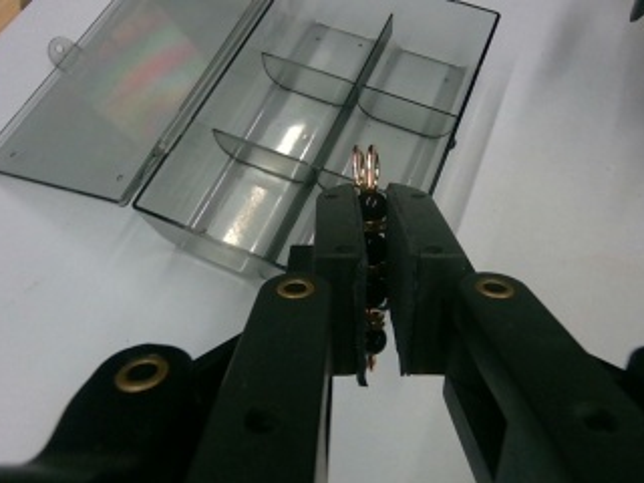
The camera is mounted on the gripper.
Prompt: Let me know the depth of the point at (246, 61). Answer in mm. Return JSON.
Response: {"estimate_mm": 247}

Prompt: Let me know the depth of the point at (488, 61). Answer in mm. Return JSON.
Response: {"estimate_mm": 282}

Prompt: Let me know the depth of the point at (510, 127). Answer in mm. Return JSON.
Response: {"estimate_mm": 262}

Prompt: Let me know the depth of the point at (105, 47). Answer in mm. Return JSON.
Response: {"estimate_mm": 294}

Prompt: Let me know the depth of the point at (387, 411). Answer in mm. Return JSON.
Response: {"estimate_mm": 204}

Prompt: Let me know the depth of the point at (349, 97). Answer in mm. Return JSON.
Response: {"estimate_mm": 247}

